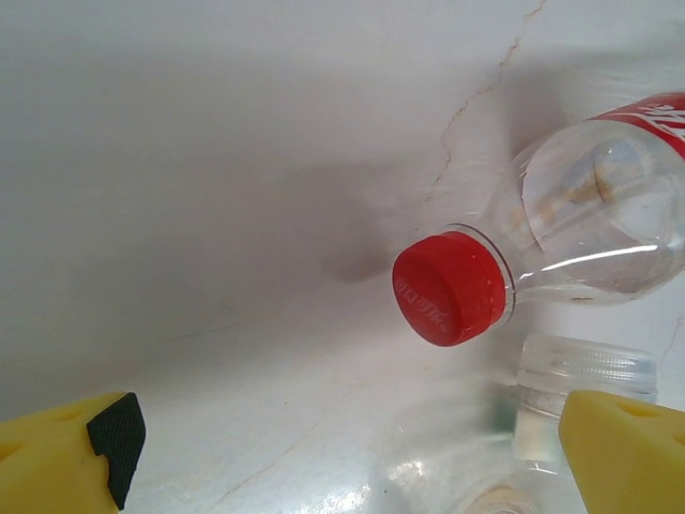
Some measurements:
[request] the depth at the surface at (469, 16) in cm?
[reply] 16.6 cm
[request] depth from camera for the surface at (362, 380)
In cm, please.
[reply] 14.0 cm
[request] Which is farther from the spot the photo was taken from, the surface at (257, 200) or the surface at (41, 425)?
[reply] the surface at (257, 200)
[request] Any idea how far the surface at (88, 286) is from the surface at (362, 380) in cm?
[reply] 8.6 cm
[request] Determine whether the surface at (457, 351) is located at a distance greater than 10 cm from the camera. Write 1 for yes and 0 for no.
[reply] 1
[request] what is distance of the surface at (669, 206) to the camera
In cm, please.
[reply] 12.4 cm
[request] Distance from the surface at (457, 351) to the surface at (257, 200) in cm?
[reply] 9.1 cm
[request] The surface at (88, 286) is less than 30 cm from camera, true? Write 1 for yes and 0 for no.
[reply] 1
